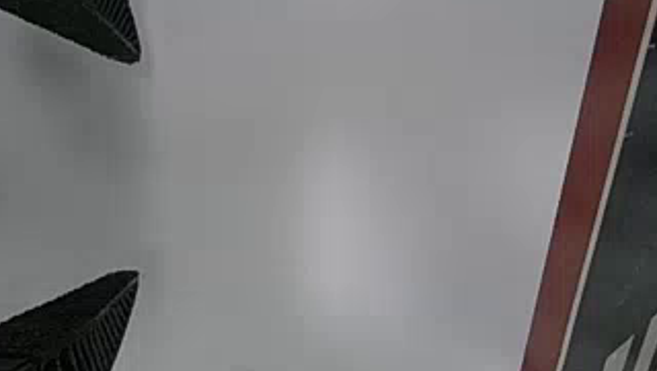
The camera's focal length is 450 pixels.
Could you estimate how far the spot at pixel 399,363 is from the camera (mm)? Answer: approximately 406 mm
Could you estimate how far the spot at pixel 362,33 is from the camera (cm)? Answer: approximately 26.2 cm
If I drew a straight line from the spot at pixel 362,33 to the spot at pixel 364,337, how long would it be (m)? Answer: approximately 0.234 m
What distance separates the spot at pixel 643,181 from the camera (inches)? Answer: approximately 123.0 in
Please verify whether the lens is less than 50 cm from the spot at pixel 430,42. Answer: yep
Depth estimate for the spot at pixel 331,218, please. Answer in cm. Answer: approximately 29.7 cm
